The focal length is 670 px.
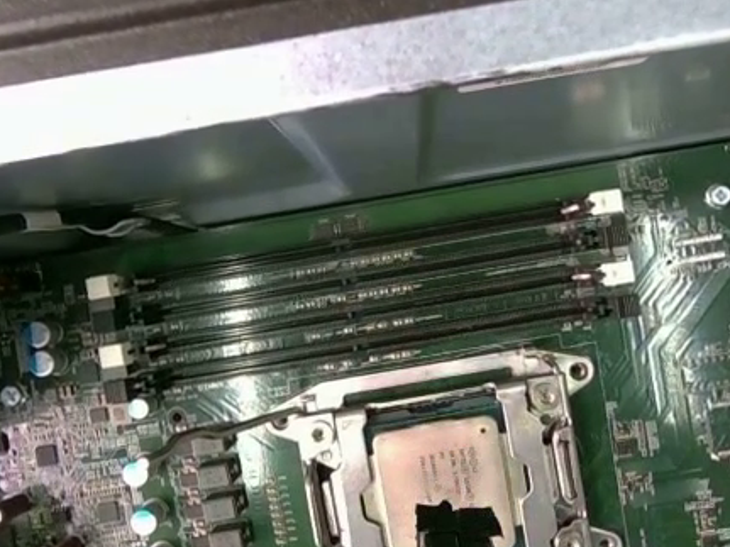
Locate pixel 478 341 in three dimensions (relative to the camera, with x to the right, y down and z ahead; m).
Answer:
(0.035, 0.021, 0.205)

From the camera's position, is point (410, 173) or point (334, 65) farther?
point (410, 173)

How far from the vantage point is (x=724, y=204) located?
20.0 cm

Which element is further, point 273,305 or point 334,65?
point 273,305

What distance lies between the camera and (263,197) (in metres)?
0.195

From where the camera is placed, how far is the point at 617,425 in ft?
0.667

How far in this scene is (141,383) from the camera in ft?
0.670

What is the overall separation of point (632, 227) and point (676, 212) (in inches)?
0.58

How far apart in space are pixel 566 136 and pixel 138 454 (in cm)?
16.0

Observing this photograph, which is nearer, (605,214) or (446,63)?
(446,63)

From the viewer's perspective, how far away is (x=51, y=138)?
0.209ft

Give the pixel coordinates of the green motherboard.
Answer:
(720,403)

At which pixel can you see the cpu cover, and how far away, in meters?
[342, 488], 0.203 meters

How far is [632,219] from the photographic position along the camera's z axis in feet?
0.665

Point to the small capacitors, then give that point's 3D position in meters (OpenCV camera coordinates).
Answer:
[153,522], at (-0.064, 0.075, 0.206)

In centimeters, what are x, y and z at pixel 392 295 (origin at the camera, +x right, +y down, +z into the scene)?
(0.9, 0.7, 20.7)

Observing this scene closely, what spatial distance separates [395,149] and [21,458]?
0.162 metres

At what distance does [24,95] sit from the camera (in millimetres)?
63

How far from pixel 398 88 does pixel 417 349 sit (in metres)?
0.152

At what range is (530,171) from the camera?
0.196 metres

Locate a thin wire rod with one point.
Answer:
(221, 427)
